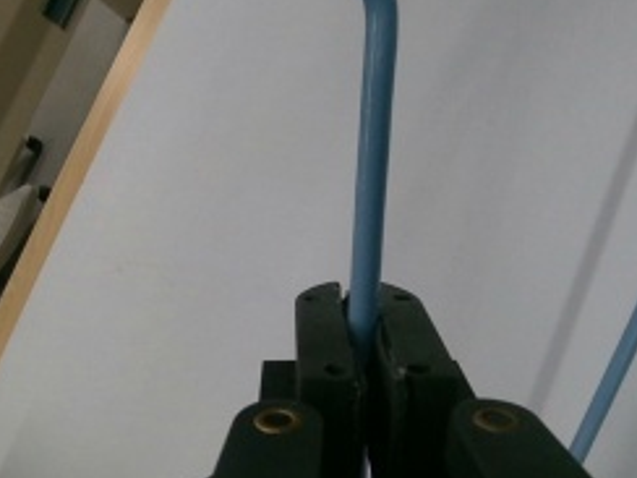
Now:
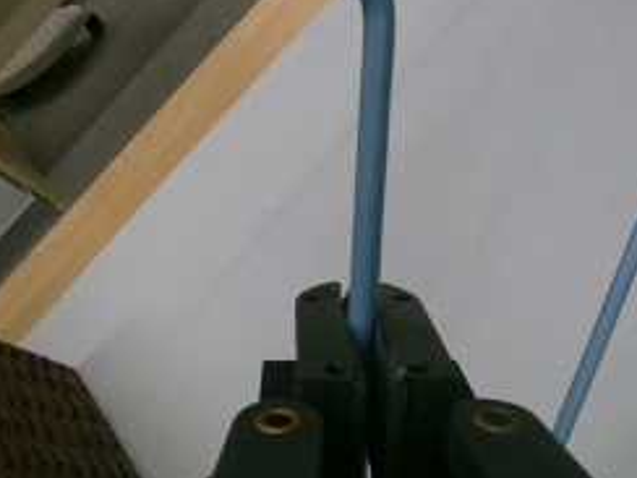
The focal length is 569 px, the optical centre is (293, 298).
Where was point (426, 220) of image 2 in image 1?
[249, 210]
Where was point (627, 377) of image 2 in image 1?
[464, 275]
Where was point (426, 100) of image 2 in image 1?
[228, 104]
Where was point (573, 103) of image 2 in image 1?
[347, 44]
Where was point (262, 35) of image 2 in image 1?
[103, 120]
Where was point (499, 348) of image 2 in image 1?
hidden
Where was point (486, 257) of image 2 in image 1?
[307, 218]
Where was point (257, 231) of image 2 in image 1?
[113, 290]
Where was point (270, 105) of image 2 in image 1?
[107, 173]
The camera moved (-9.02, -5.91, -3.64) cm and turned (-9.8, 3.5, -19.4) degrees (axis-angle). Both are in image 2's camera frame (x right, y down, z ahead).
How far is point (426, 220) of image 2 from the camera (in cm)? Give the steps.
Same point in image 1: (249, 210)
Lens distortion: small
Without the rotation = (249, 210) rotated by (9.8, -3.5, 19.4) degrees = (262, 91)
Disparity in x = 262 − 426 = -164 px
Pixels from centre = 262 − 293 = -31 px
Depth = (focal length × move right − pixels from centre × move ahead) / disparity = (569 × (-9.02) − (-31) × (-3.64)) / (-164) = (-5132.38 − 112.84) / (-164) = -5245.22 / (-164) = 32.0 cm
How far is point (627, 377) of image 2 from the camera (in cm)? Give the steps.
Same point in image 1: (464, 275)
Lens distortion: small
Without the rotation = (464, 275) rotated by (9.8, -3.5, 19.4) degrees = (444, 232)
Disparity in x = 444 − 627 = -183 px
Pixels from centre = 444 − 293 = 151 px
Depth = (focal length × move right − pixels from centre × move ahead) / disparity = (569 × (-9.02) − 151 × (-3.64)) / (-183) = (-5132.38 − (-549.64)) / (-183) = -4582.74 / (-183) = 25.0 cm
